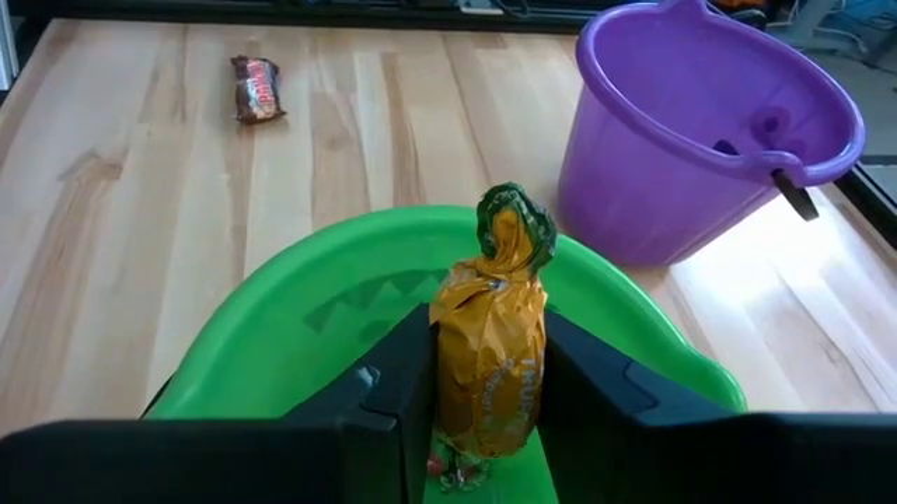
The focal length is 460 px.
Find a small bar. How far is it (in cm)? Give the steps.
Location: (257, 86)
Edge pixels: (236, 91), (276, 87)
Apparent size = √((276 − 236)² + (91 − 87)²) = 40 px
Real size ≈ 3.2 cm
Depth = focal length × real size ÷ apparent size = 460 × 3.2 ÷ 40 = 36.8 cm
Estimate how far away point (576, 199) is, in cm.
32.3
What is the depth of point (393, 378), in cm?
6.9
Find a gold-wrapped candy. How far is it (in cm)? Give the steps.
Location: (487, 343)
Edge pixels: (476, 453), (501, 186)
Apparent size = √((501 − 476)² + (453 − 186)²) = 268 px
Real size ≈ 5.1 cm
Depth = focal length × real size ÷ apparent size = 460 × 5.1 ÷ 268 = 8.8 cm
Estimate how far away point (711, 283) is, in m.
0.345
